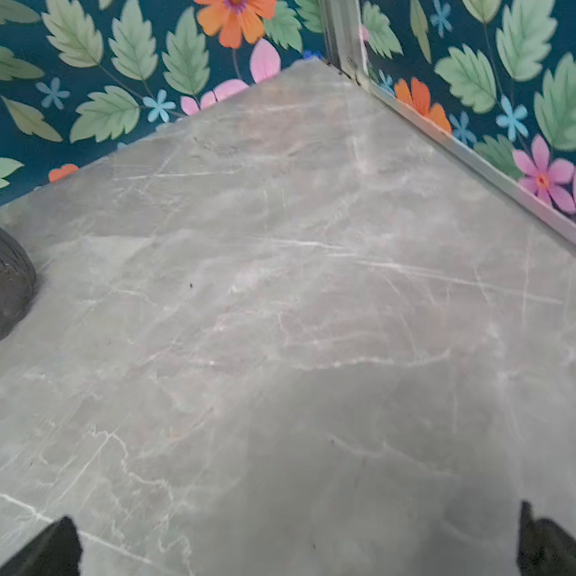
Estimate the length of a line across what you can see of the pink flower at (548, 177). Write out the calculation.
Real size ≈ 5.5 cm
Opposite edges: (518, 150), (573, 199)
Size in the image = √((573 − 518)² + (199 − 150)²) = 74 px
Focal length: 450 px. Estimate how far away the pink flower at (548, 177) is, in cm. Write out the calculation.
Depth = focal length × real size ÷ size in the image = 450 × 5.5 ÷ 74 = 33.4 cm
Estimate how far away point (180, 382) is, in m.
0.269
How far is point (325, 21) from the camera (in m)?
0.506
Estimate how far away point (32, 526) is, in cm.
23.6
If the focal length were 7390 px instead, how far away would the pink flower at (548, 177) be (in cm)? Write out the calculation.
Depth = focal length × real size ÷ size in the image = 7390 × 5.5 ÷ 74 = 549.3 cm
